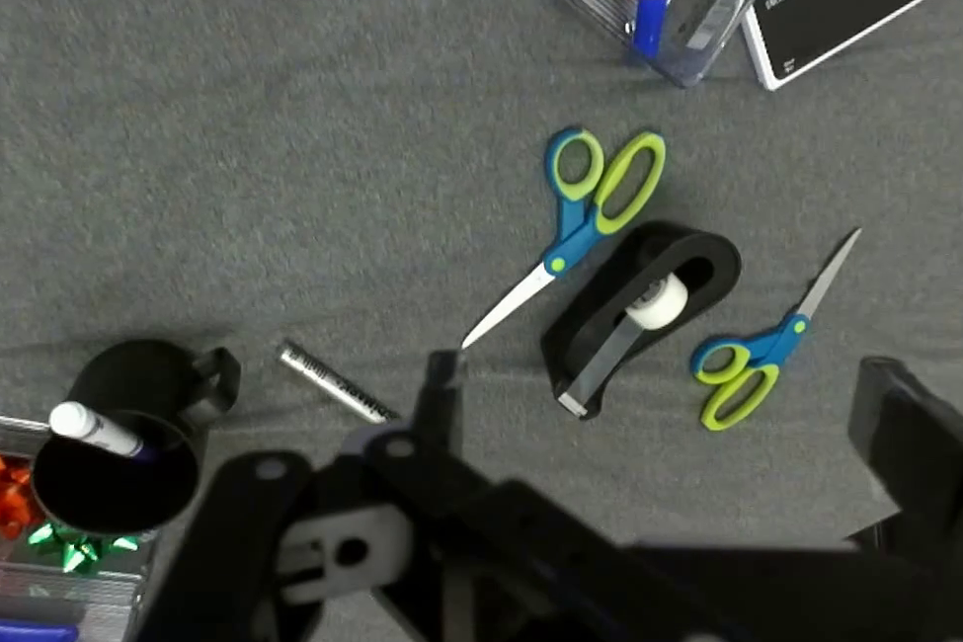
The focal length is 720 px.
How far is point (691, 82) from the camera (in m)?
0.49
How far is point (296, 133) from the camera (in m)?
0.45
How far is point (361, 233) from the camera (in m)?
0.48
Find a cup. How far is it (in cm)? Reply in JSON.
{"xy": [114, 486], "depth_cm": 43.1}
